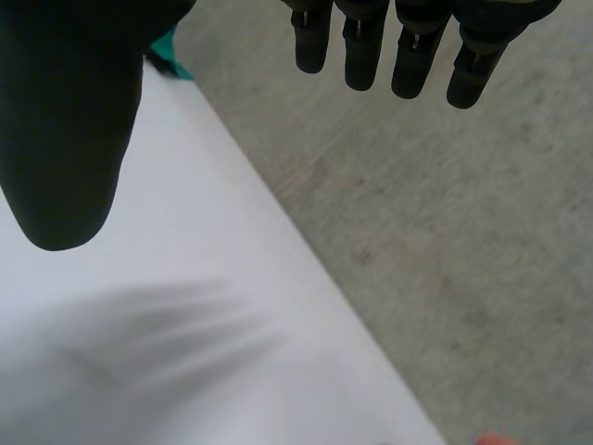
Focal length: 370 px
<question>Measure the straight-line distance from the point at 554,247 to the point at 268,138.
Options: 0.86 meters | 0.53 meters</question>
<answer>0.53 meters</answer>
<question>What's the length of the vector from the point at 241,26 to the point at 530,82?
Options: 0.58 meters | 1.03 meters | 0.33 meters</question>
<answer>0.58 meters</answer>
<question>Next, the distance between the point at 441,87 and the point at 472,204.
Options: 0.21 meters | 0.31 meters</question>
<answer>0.21 meters</answer>
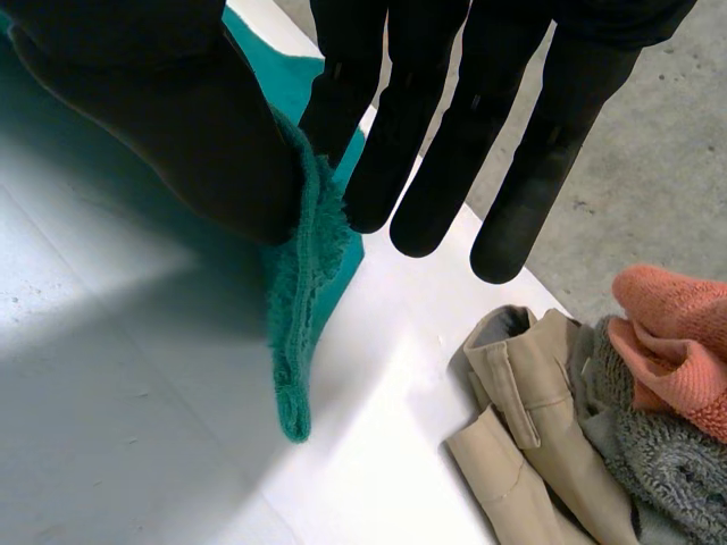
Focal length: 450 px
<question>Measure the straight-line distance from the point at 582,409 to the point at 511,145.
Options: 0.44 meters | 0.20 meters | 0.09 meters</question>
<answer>0.44 meters</answer>
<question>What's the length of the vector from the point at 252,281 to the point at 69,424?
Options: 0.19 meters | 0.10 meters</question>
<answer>0.10 meters</answer>
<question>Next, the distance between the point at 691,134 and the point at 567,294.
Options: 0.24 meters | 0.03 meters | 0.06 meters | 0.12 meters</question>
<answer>0.24 meters</answer>
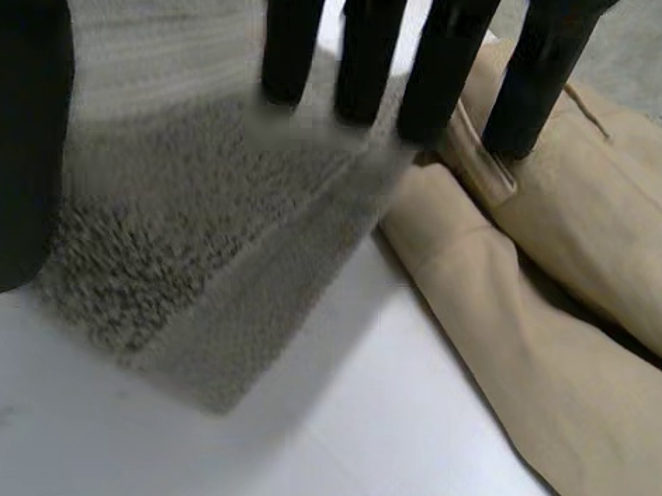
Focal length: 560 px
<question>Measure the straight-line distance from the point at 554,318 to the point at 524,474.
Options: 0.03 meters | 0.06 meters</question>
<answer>0.06 meters</answer>
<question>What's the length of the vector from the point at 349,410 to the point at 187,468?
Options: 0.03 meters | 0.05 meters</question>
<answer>0.05 meters</answer>
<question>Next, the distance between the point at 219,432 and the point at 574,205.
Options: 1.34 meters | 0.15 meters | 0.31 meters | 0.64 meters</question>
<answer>0.15 meters</answer>
